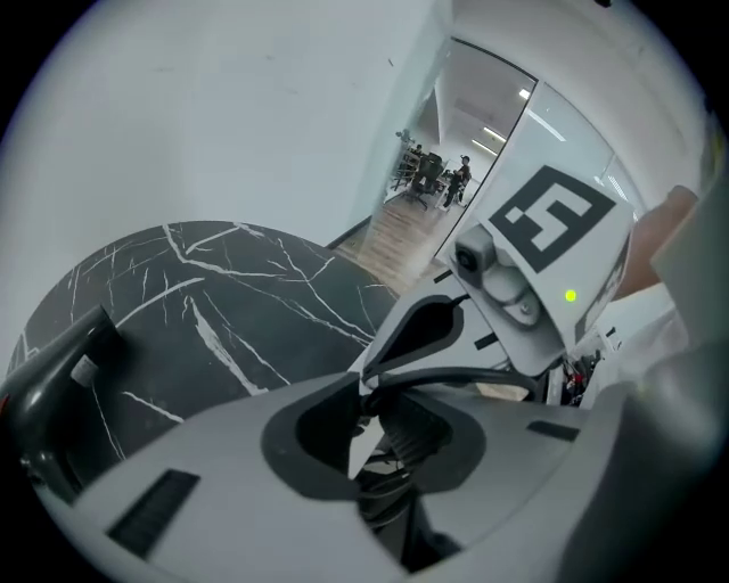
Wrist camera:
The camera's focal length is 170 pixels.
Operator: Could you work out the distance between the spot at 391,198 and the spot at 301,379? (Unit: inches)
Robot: approx. 136.0 in
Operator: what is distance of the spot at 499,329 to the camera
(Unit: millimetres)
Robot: approx. 80 mm
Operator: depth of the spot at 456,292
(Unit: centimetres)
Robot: approx. 11.6 cm
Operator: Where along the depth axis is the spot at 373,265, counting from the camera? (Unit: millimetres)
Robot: approx. 1529 mm
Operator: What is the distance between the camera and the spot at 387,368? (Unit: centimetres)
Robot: approx. 11.7 cm
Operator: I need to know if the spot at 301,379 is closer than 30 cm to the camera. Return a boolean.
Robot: true
